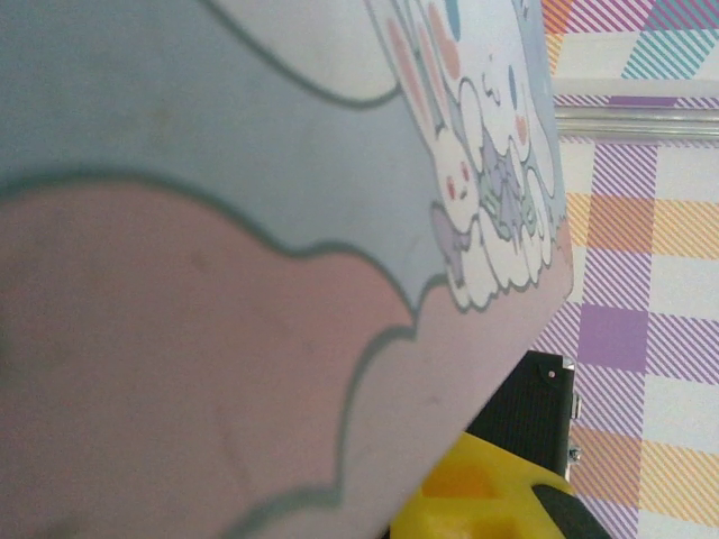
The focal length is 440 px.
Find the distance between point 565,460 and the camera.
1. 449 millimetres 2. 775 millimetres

1. 449 millimetres

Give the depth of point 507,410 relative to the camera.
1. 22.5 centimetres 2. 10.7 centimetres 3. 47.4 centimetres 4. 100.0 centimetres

3. 47.4 centimetres

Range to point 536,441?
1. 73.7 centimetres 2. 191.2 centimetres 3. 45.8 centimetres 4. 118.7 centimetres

3. 45.8 centimetres

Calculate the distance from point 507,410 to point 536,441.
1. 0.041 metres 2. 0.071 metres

1. 0.041 metres

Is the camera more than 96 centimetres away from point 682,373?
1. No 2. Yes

1. No

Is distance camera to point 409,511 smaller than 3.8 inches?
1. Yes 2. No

1. Yes

